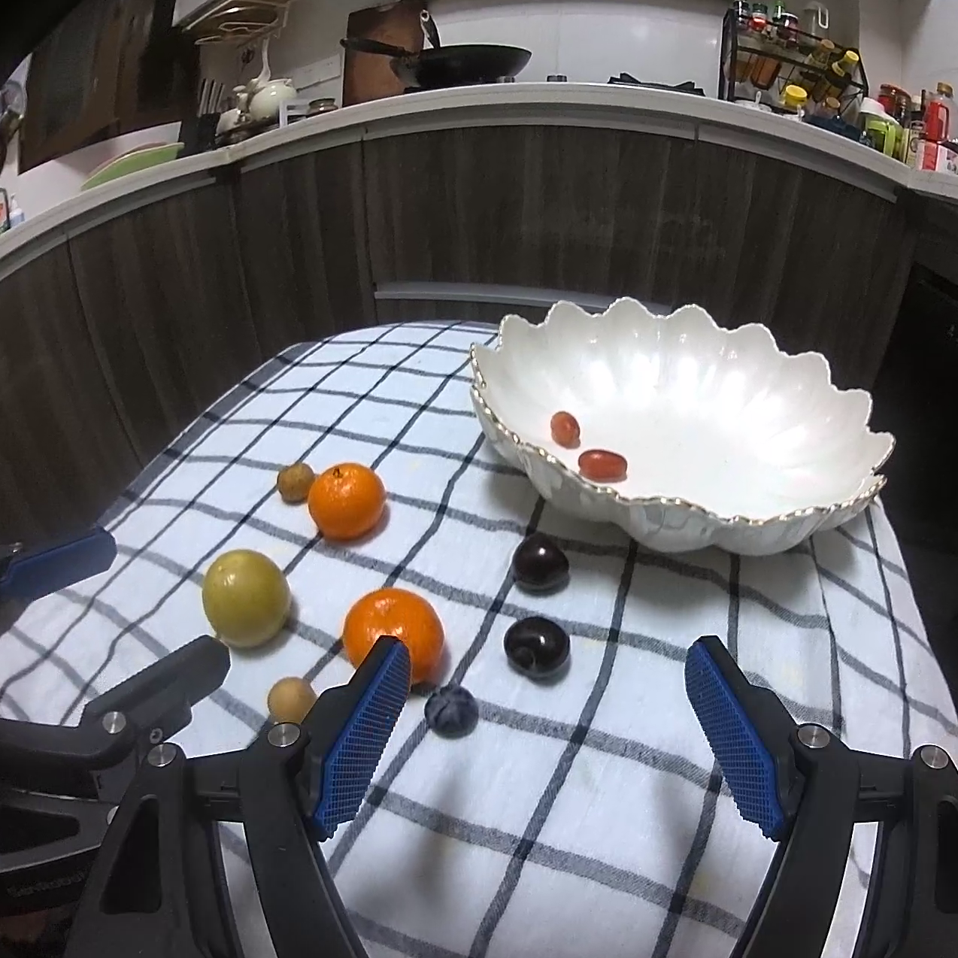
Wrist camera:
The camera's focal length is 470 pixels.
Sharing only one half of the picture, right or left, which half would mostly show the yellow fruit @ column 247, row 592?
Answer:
left
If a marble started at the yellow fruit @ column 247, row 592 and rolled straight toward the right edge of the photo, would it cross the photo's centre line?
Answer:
yes
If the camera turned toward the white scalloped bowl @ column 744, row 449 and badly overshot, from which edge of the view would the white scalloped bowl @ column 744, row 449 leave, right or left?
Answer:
left
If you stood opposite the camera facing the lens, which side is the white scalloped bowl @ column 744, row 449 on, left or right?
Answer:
left
